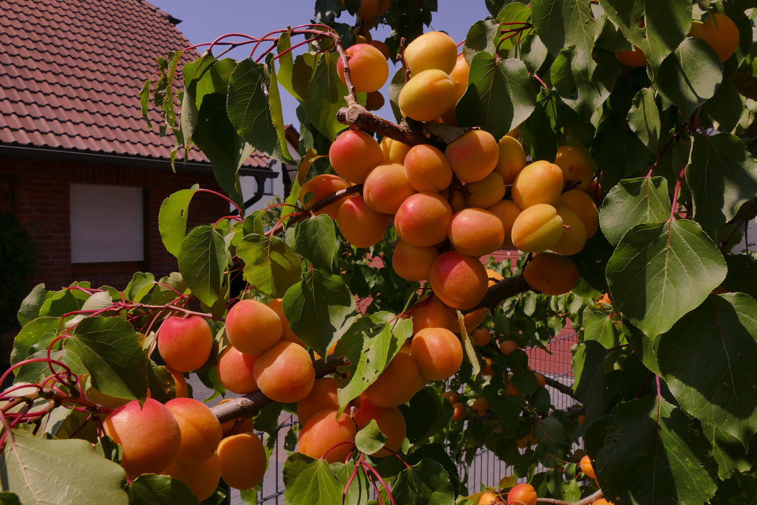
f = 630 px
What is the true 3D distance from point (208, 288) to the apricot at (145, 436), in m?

0.160 metres

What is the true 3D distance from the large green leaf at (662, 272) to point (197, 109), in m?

0.382 metres

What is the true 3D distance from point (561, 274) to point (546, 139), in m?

0.112 metres

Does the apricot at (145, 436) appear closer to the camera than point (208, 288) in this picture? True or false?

true

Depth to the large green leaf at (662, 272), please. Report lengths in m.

0.394 metres

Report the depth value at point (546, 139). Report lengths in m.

0.520 metres

